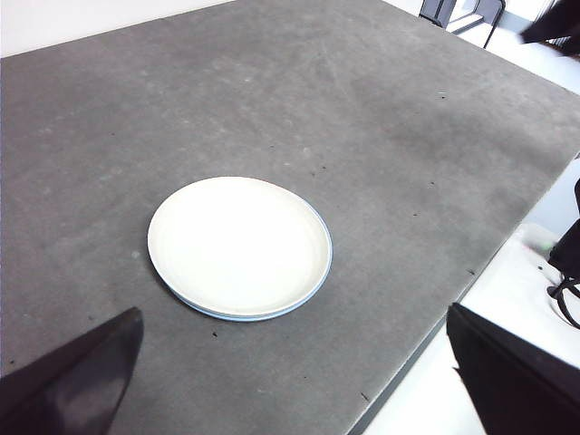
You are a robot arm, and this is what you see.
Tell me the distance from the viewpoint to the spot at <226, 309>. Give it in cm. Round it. 43 cm
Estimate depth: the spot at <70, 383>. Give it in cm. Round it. 9 cm
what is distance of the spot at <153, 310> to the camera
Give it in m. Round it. 0.43 m
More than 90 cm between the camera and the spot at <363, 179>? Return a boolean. False
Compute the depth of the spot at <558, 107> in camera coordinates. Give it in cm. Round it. 83 cm
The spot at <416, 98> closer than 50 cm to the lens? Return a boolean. False
